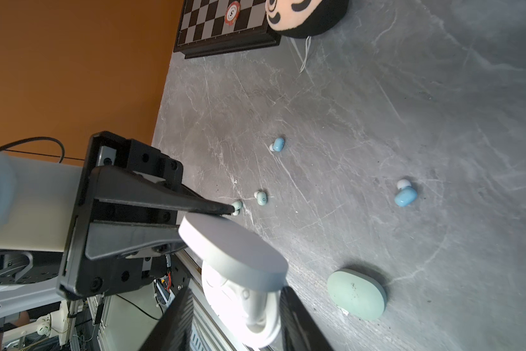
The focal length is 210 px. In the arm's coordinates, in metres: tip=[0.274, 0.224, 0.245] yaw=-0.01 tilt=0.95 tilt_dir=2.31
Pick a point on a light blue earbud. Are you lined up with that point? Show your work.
Light blue earbud: at (407, 195)
Where the gripper would land if it went straight down: (247, 291)
Offset right in the picture ≈ 0.047 m
Offset up in the picture ≈ 0.050 m
Picture right, in the arm's axes = (cos(yaw), sin(yaw)) = (cos(-0.01), sin(-0.01)) = (1.000, -0.010)
Picture up, in the arm's axes = (-sin(yaw), cos(yaw)) = (0.010, 1.000)
Move = offset right × picture right + offset up × picture up = 0.047 × (1.000, -0.010) + 0.050 × (0.010, 1.000) = (0.048, 0.050) m
Target = tip + move = (0.274, 0.224) + (0.048, 0.050) = (0.322, 0.274) m
Length of the move = √(0.048² + 0.050²) = 0.069 m
Lined up (within 0.02 m)? 0.069 ≥ 0.02, so no
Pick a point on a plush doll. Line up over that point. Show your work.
Plush doll: at (303, 12)
Where the gripper would land if it went straight down: (247, 291)
Offset right in the picture ≈ -0.027 m (measured parallel to the ground, though from here the point appears right of the landing spot)
Offset up in the picture ≈ 0.268 m
Picture right, in the arm's axes = (cos(yaw), sin(yaw)) = (cos(-0.01), sin(-0.01)) = (1.000, -0.010)
Picture up, in the arm's axes = (-sin(yaw), cos(yaw)) = (0.010, 1.000)
Move = offset right × picture right + offset up × picture up = -0.027 × (1.000, -0.010) + 0.268 × (0.010, 1.000) = (-0.024, 0.268) m
Target = tip + move = (0.274, 0.224) + (-0.024, 0.268) = (0.250, 0.492) m
Length of the move = √((-0.024)² + 0.268²) = 0.269 m
Lined up to begin with (within 0.02 m)? 0.269 ≥ 0.02, so no
